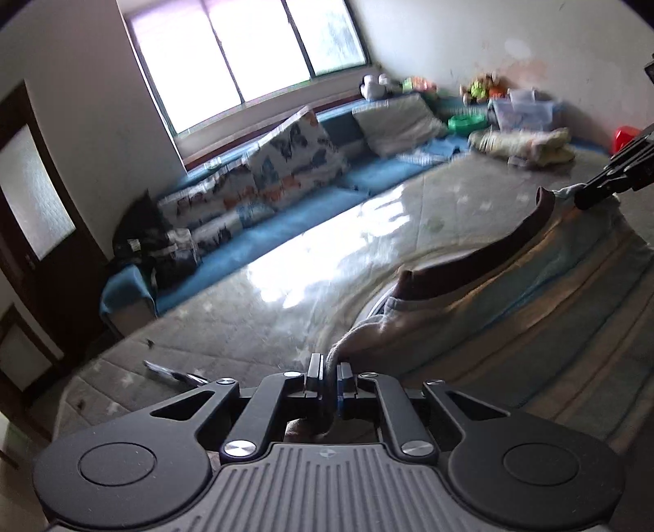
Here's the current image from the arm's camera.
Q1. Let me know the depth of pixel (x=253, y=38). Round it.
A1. around 2.0 m

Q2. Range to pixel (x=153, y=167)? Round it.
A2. around 1.6 m

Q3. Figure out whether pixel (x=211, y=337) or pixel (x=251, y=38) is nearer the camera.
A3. pixel (x=211, y=337)

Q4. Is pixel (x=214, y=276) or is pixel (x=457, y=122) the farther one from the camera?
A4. pixel (x=457, y=122)

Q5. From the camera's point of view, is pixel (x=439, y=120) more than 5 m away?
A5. no

